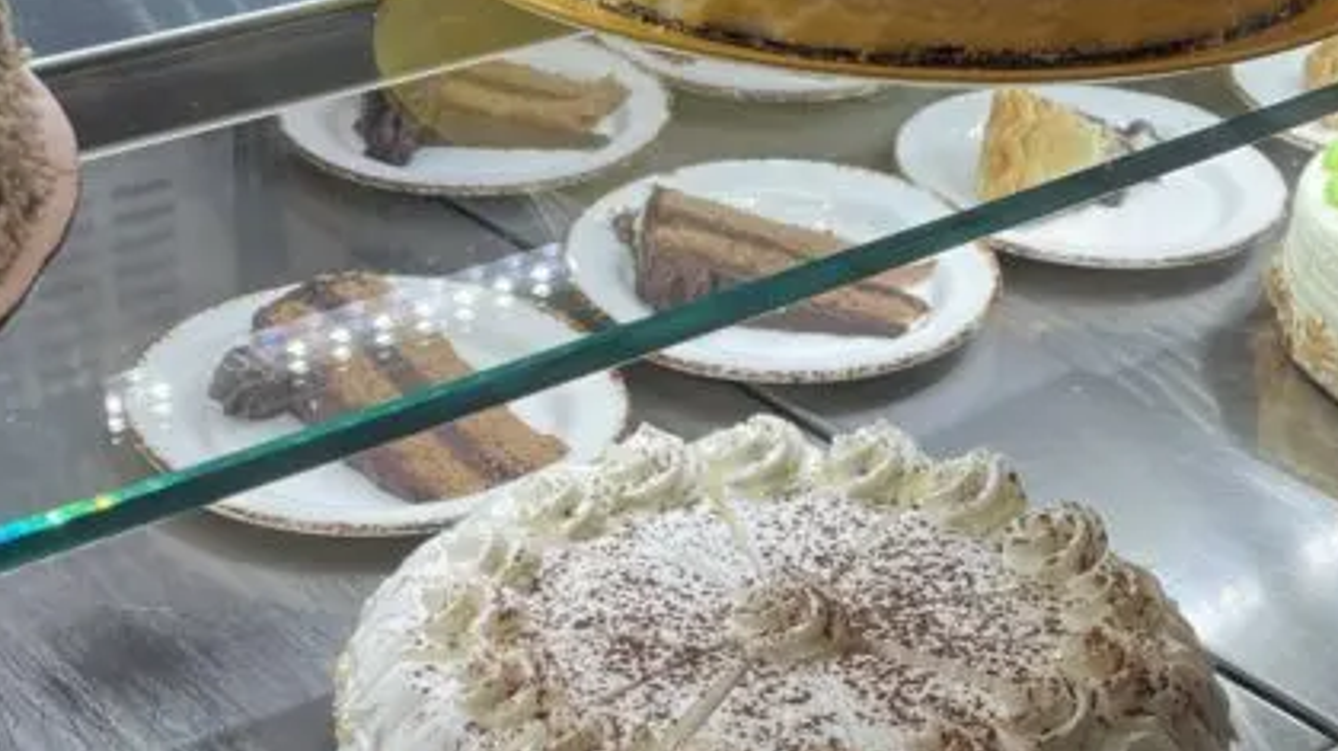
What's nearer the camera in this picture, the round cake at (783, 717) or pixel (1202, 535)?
The round cake at (783, 717) is nearer.
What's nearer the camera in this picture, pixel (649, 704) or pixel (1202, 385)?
Pixel (649, 704) is nearer.
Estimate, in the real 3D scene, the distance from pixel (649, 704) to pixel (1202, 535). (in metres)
I get 0.3 meters.
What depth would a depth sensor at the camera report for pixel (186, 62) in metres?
Around 1.1 meters.
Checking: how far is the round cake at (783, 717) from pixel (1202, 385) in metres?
0.4 meters or so.
